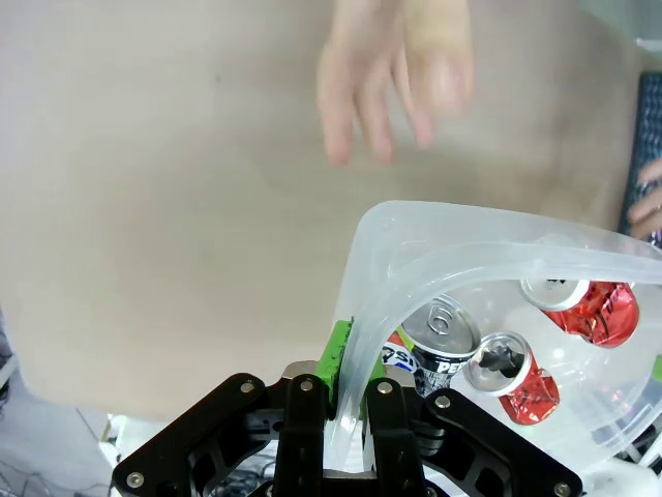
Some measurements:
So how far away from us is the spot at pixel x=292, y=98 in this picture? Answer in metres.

0.325

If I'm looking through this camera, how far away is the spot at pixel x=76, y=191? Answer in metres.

0.326

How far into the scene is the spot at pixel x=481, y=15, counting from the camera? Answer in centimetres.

30.9

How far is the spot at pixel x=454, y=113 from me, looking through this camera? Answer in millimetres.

348

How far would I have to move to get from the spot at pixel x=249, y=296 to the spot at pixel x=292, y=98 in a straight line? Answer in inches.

8.2

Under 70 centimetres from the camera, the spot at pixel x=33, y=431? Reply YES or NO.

NO

